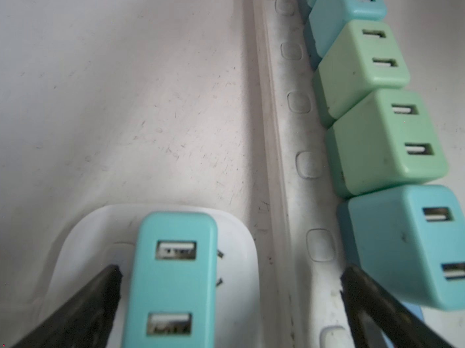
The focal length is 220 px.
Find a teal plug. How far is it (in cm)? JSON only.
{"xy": [169, 319], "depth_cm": 6.4}
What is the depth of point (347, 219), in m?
0.115
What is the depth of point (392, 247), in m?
0.088
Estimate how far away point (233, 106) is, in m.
0.177
